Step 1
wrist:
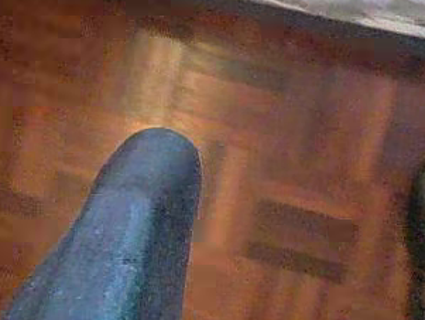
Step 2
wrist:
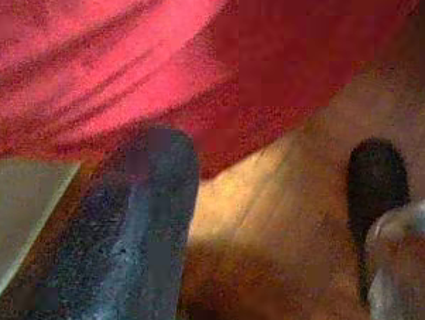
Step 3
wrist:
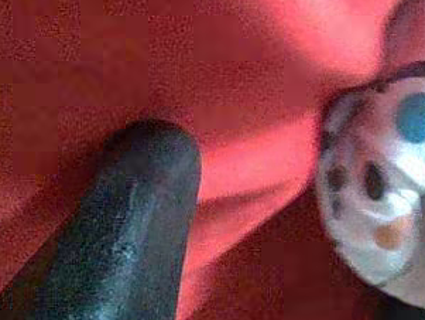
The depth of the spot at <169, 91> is 98 mm.
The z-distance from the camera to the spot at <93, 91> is 92 mm.
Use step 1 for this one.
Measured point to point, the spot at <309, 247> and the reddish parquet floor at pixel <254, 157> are 126 mm apart.
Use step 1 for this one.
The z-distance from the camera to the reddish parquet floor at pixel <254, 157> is 674 mm.
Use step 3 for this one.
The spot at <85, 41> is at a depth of 86 mm.
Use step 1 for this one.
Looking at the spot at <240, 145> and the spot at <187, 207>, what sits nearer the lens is the spot at <187, 207>.
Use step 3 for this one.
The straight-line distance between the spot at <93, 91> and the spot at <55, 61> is 8 mm.
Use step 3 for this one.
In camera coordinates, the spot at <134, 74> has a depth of 93 mm.
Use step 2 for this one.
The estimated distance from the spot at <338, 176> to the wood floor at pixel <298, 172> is 45 mm.
